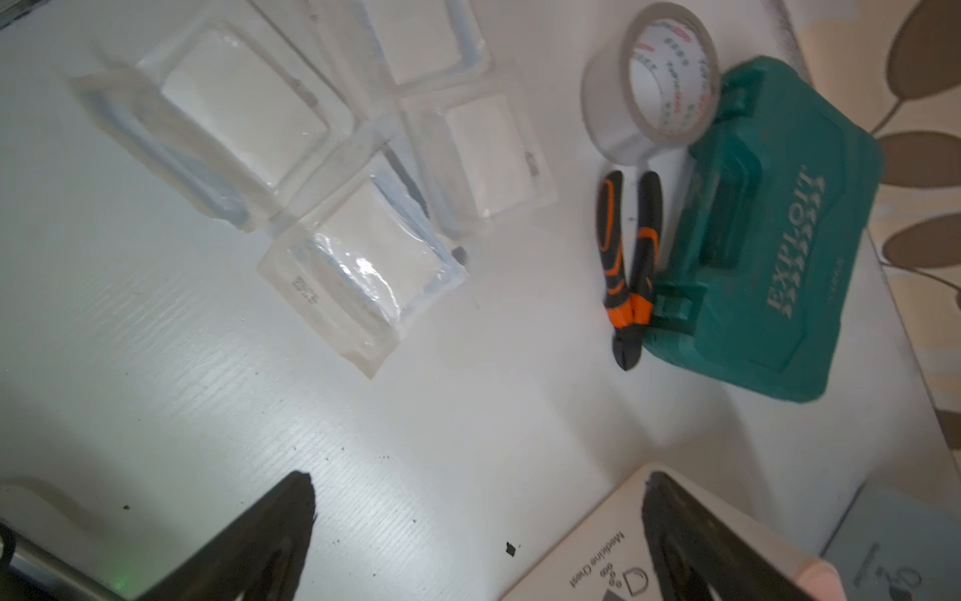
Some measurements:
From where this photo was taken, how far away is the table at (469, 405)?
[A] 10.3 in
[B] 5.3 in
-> [A]
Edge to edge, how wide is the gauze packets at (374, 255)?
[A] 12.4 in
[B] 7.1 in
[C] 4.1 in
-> [C]
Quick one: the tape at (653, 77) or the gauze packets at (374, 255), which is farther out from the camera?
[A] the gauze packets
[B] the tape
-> [B]
